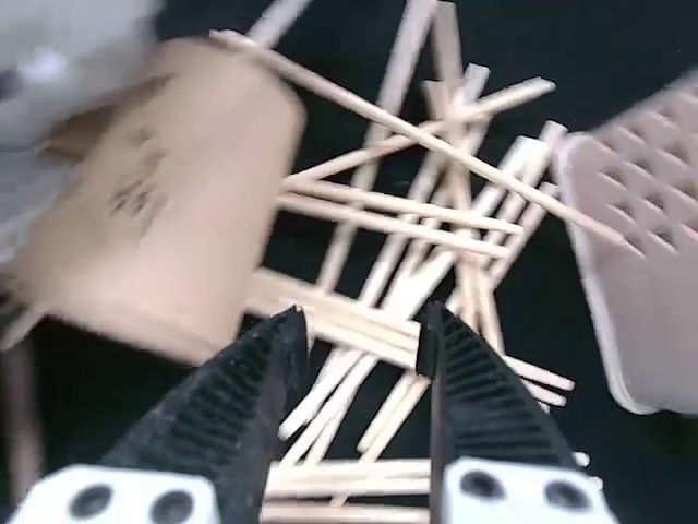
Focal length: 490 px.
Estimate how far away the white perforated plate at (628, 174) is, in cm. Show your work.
Actual span ≈ 14.0 cm
Opposite edges: (626, 112), (626, 408)
Span in pixels = 408 − 112 = 296 px
Distance = focal length × actual span / span in pixels = 490 × 14.0 / 296 = 23.2 cm
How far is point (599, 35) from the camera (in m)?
0.267
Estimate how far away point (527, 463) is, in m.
0.082
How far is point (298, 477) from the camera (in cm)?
19.7
